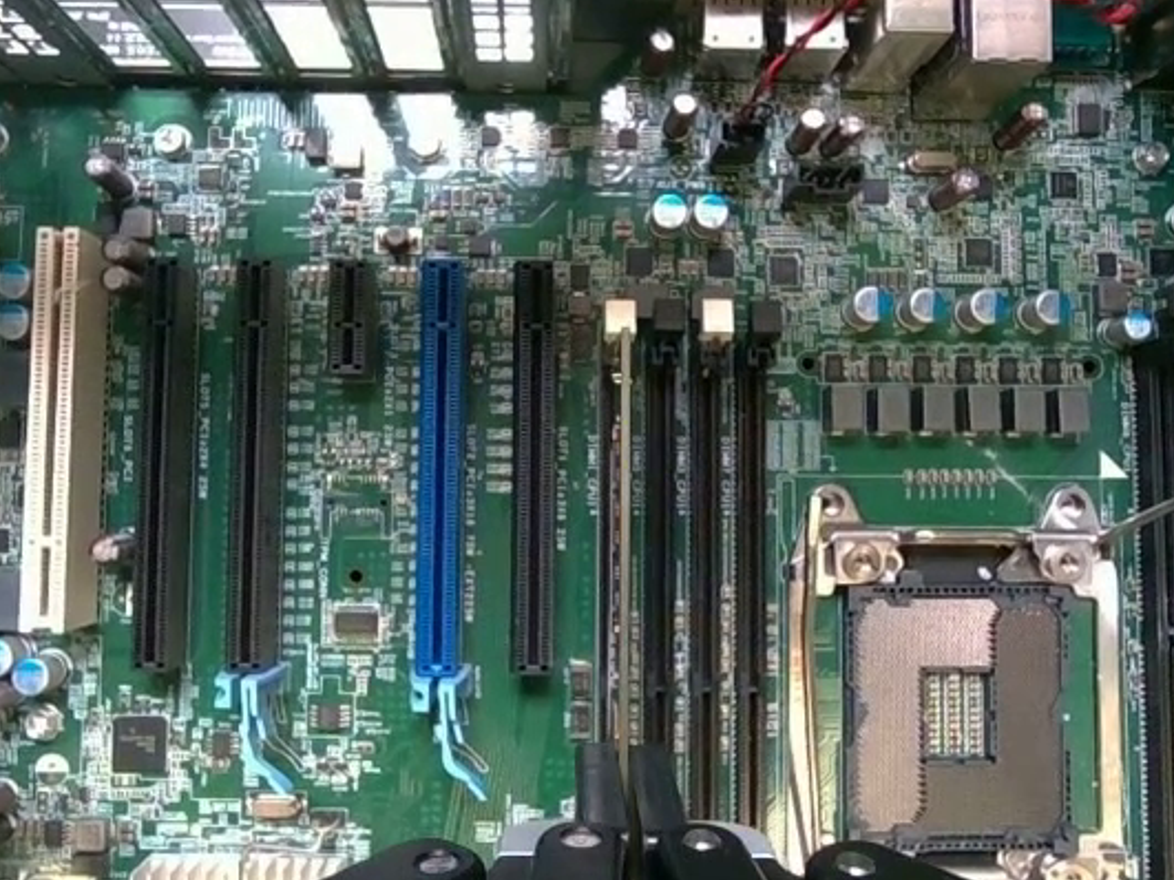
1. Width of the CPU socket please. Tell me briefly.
49 mm wide.
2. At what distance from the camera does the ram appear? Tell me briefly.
Around 197 mm.
